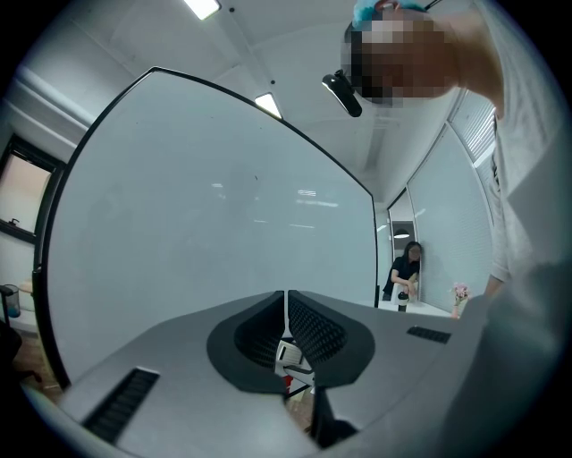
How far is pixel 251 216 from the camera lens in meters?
0.289

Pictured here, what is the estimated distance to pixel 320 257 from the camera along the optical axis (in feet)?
1.340

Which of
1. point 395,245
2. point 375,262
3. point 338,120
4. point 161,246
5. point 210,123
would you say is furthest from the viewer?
point 395,245

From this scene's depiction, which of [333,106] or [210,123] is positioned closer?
[210,123]

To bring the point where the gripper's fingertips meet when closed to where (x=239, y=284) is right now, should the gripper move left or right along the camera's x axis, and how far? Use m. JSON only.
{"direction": "left", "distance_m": 0.103}

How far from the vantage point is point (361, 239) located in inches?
23.75

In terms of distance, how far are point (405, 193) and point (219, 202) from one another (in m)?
2.516

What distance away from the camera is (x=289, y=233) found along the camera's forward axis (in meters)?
0.347

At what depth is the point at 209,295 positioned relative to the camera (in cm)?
21.6

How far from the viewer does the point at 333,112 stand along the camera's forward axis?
1702 millimetres

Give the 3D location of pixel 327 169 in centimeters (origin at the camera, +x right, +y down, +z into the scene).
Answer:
(16.4, -23.8, 50.5)

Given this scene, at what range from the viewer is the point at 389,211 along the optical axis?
233.8cm

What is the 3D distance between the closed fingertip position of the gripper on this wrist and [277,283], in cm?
21.4

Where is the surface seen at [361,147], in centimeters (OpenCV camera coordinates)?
(149.7, -163.3, 226.2)

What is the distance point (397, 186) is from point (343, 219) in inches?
87.49

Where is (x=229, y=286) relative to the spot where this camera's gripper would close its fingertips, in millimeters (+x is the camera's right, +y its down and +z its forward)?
(-121, 61, 131)

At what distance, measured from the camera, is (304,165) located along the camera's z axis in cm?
42.2

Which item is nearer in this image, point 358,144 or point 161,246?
point 161,246

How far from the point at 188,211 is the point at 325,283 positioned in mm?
419

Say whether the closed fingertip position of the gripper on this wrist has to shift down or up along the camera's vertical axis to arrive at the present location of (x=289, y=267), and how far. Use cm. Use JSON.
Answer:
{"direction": "down", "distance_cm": 4.6}

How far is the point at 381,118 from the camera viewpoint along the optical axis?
58.53 inches

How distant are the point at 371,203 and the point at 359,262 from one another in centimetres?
42.9

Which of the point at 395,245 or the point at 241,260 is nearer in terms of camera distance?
the point at 241,260

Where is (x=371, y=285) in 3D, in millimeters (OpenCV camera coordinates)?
(456, 309, 627)

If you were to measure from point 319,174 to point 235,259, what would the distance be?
399 millimetres

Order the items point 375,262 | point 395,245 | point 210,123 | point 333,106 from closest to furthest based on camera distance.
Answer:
point 210,123
point 375,262
point 333,106
point 395,245

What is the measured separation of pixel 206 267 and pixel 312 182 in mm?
387
